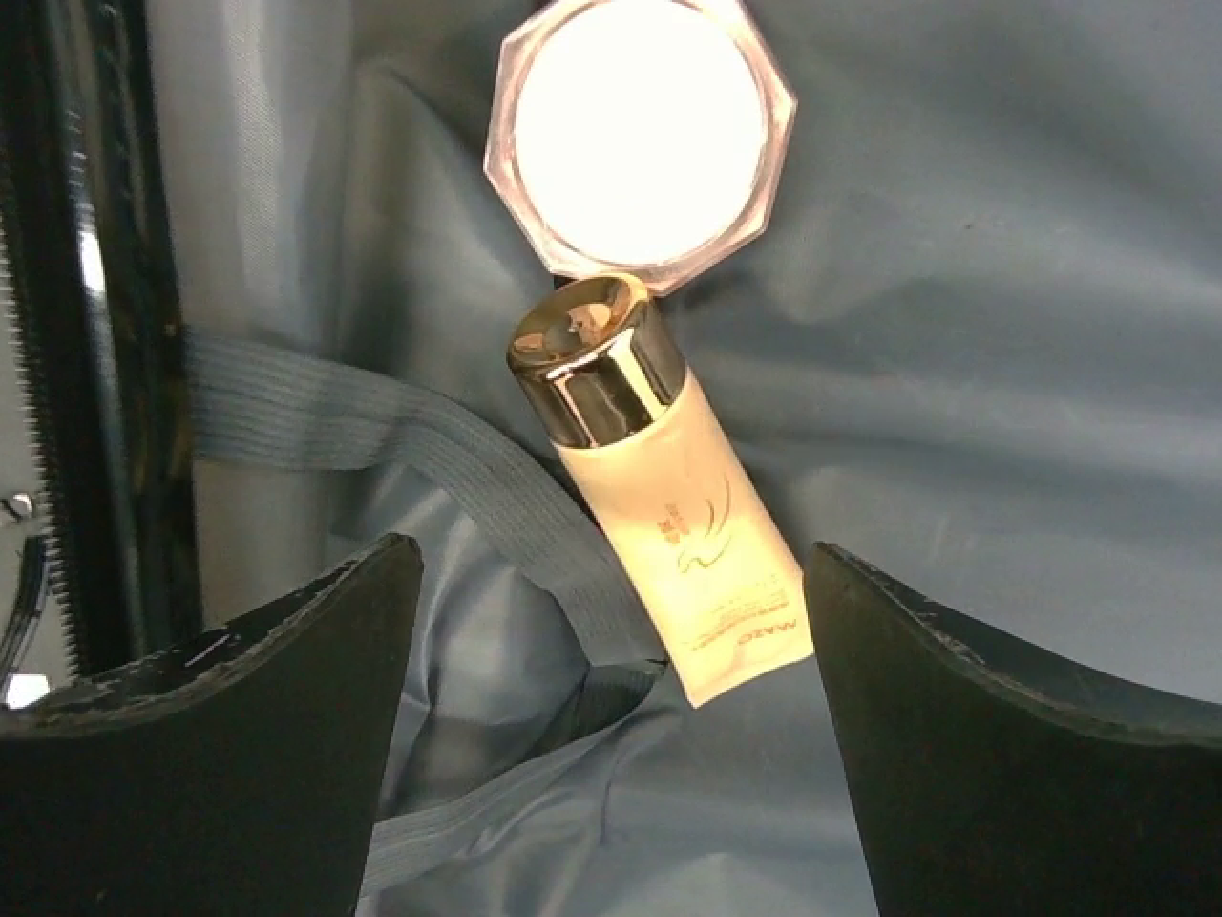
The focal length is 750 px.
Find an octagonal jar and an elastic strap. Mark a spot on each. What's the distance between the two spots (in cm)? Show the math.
Octagonal jar: at (640, 130), depth: about 15.9 cm
Elastic strap: at (365, 430), depth: about 15.1 cm
Difference across the image: about 8.5 cm
Depth difference = 15.9 - 15.1 = 0.8 cm
Distance = sqrt(difference across the image^2 + depth difference^2) = sqrt(8.5^2 + 0.8^2) = 8.5 cm
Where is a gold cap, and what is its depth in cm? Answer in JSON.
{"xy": [615, 386], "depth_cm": 14.8}
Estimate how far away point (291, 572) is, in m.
0.152
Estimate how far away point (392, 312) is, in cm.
16.7
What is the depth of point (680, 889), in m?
0.252
